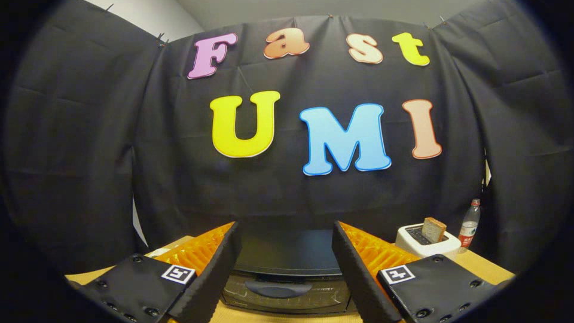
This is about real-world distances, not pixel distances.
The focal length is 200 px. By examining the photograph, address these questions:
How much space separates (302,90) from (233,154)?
1.401 ft

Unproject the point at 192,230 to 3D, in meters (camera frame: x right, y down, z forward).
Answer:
(-0.429, 0.368, 0.773)

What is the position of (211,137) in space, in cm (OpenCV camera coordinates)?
(-32.8, -11.4, 80.8)

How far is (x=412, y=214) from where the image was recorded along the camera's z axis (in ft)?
2.207

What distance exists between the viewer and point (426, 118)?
70.5 cm

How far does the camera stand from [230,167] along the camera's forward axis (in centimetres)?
78.2

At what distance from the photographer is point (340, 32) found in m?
0.810

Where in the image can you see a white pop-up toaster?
(427, 243)

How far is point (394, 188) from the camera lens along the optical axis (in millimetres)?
694

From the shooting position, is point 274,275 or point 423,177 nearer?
point 274,275

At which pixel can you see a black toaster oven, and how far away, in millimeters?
(286,273), 285 millimeters

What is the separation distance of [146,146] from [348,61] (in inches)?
44.54

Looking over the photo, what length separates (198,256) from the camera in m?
0.093

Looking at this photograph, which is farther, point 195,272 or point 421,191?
point 421,191

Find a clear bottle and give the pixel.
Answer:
(469, 226)

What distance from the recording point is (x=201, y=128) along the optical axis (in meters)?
0.818

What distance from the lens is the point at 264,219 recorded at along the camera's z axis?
74.5 cm

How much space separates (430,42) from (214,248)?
4.641 ft

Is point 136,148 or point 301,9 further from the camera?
point 301,9

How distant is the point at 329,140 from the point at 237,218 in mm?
514
